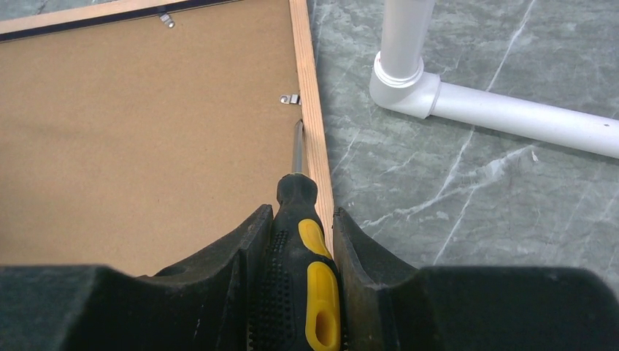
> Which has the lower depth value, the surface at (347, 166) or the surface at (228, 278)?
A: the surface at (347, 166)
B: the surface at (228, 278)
B: the surface at (228, 278)
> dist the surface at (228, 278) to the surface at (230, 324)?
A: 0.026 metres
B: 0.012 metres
B: 0.012 metres
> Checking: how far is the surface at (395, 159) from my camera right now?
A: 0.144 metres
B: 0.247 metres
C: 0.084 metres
B: 0.247 metres
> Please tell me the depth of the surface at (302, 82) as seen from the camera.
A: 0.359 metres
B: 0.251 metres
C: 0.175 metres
B: 0.251 metres
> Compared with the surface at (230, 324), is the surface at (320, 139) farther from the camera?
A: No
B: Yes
B: Yes
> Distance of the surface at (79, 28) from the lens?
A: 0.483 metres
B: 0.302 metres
B: 0.302 metres
